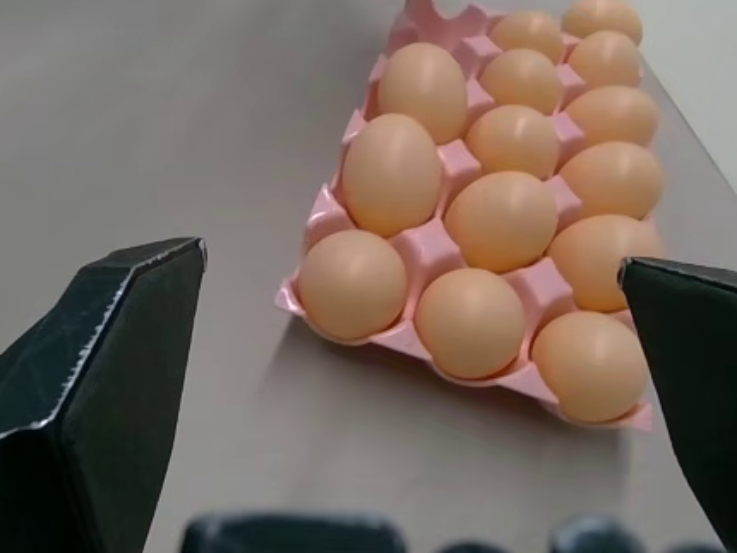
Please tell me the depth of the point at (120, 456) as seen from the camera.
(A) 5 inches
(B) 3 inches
B
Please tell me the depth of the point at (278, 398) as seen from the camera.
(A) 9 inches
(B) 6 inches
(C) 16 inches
A
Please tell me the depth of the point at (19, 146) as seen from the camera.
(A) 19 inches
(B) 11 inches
B
